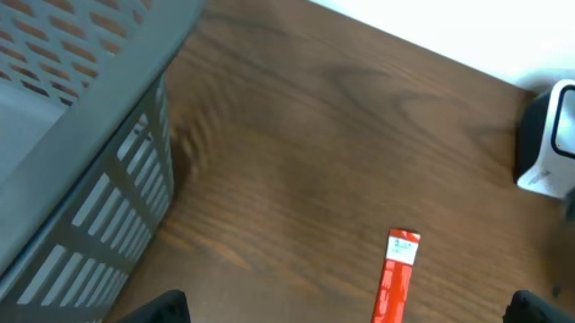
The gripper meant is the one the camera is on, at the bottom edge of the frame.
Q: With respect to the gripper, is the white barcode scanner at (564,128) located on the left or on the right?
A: Right, no doubt.
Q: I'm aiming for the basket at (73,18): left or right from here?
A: Left.
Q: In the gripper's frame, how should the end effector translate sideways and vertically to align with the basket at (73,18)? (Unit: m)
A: Shift 0.17 m left and 0.05 m up.
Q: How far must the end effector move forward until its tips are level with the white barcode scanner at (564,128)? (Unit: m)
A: Estimated 0.36 m.
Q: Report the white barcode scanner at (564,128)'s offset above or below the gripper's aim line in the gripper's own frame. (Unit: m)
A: Go 0.08 m down.
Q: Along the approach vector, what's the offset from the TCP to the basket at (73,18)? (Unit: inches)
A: I'd say 8 in.
